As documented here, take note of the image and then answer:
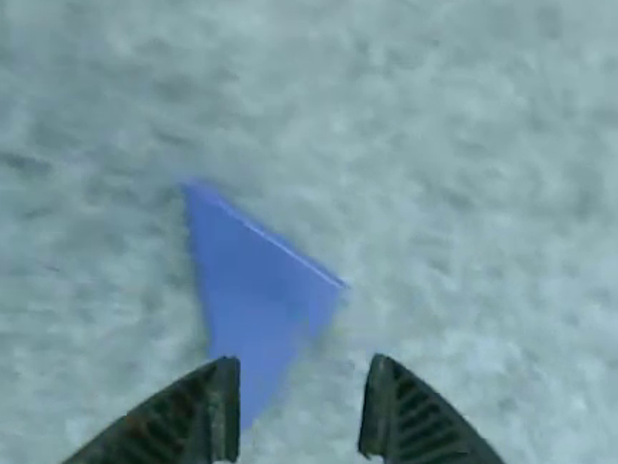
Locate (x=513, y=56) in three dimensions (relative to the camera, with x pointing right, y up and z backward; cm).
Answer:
(4.8, 4.1, -15.7)

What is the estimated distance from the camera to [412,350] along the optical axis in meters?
0.160

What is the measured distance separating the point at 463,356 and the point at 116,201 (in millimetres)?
93

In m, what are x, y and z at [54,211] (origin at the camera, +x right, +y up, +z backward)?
(-0.061, 0.005, -0.152)

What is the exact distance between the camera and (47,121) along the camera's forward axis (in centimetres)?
15.1

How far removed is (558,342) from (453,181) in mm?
48

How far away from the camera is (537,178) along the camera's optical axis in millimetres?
158

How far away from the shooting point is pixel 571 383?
0.531ft

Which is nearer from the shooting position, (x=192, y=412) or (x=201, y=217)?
(x=192, y=412)

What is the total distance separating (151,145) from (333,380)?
0.073 metres

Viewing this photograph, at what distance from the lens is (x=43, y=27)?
15.0cm

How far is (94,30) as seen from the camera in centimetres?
15.0

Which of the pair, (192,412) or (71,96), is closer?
(192,412)

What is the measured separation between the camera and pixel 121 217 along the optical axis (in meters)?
0.153

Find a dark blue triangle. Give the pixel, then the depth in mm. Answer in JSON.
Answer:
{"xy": [259, 286], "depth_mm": 147}

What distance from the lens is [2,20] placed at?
14.9 centimetres

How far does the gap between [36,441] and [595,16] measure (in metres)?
0.170
